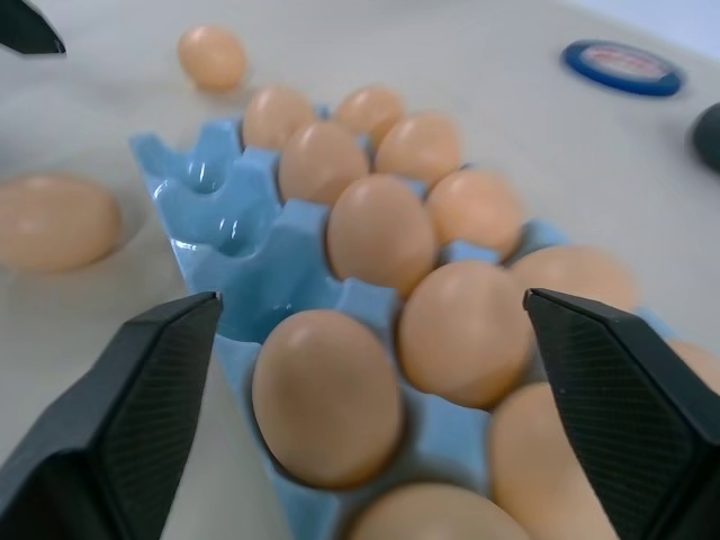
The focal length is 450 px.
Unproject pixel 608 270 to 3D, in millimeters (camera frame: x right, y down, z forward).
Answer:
(89, 0, 154)

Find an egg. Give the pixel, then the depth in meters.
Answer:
(326, 396), 0.112 meters

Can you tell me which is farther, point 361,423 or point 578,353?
point 361,423

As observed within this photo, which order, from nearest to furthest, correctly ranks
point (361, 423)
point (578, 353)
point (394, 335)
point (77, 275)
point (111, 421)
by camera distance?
1. point (111, 421)
2. point (578, 353)
3. point (361, 423)
4. point (394, 335)
5. point (77, 275)

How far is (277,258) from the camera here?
0.547ft

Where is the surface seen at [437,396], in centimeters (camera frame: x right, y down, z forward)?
(2.4, 3.6, 12.7)

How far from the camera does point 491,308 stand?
0.433ft

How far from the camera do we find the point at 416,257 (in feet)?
0.52

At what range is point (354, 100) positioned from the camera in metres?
0.24

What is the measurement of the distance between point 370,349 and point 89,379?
0.07 m

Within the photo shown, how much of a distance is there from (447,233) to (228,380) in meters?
0.10

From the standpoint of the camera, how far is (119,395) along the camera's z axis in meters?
0.06

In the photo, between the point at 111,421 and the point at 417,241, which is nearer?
the point at 111,421

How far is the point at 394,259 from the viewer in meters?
0.15

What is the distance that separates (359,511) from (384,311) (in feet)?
0.20

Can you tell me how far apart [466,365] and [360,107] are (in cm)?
15.7

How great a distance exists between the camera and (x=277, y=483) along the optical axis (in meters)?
0.11

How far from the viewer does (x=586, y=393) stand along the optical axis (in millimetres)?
79
